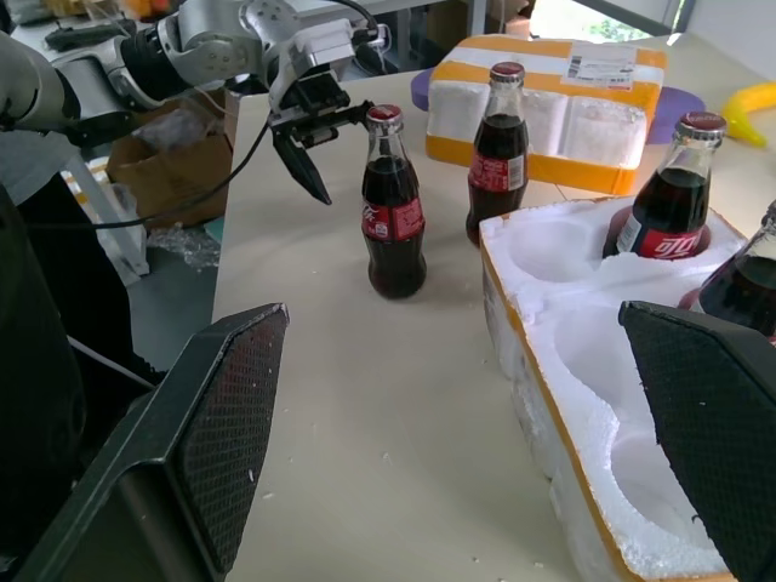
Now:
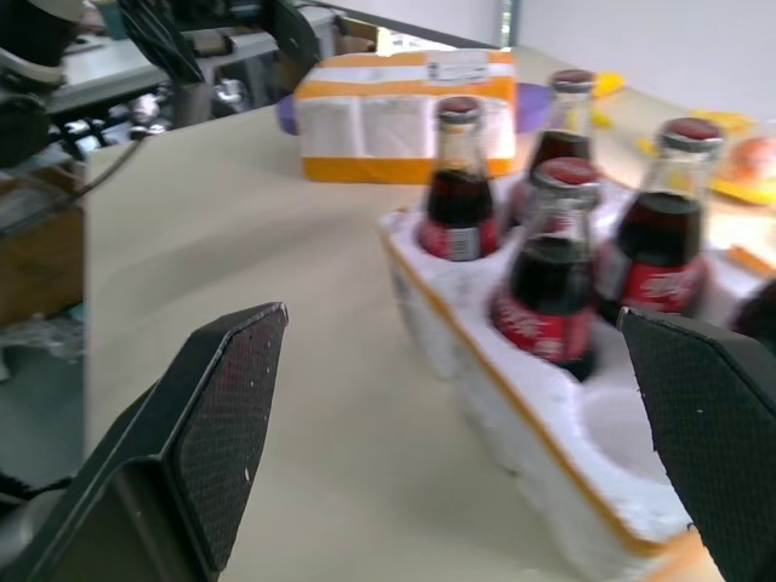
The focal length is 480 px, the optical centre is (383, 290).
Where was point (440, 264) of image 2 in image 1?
[525, 279]
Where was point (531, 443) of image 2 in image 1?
[563, 461]
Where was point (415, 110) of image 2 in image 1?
[545, 109]
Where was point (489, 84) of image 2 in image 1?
[629, 90]
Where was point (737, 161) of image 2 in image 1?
out of view
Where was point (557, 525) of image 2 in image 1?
[572, 535]
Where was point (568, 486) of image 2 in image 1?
[583, 507]
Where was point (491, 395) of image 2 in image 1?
[540, 410]
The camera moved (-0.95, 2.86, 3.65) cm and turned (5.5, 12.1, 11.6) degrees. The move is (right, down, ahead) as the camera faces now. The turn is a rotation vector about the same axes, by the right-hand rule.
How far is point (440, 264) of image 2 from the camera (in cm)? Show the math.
Same point in image 1: (525, 279)
Lens distortion: small
Without the rotation = (525, 279) rotated by (-5.5, -12.1, -11.6) degrees = (420, 307)
Disparity in y = 307 - 264 = 43 px
Pixels from centre = 307 - 290 = 17 px
Depth = (focal length × move down - pixels from centre × move ahead) / disparity = (480 × 2.86 - 17 × 3.65) / 43 = (1372.8 - 62.05) / 43 = 1310.75 / 43 = 30.5 cm
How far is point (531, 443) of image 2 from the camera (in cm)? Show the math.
Same point in image 1: (563, 461)
Lens distortion: small
Without the rotation = (563, 461) rotated by (-5.5, -12.1, -11.6) degrees = (493, 473)
Disparity in x = 493 - 531 = -38 px
Pixels from centre = 493 - 383 = 110 px
Depth = (focal length × move right - pixels from centre × move ahead) / disparity = (480 × (-0.95) - 110 × 3.65) / (-38) = (-456 - 401.5) / (-38) = -857.5 / (-38) = 22.6 cm
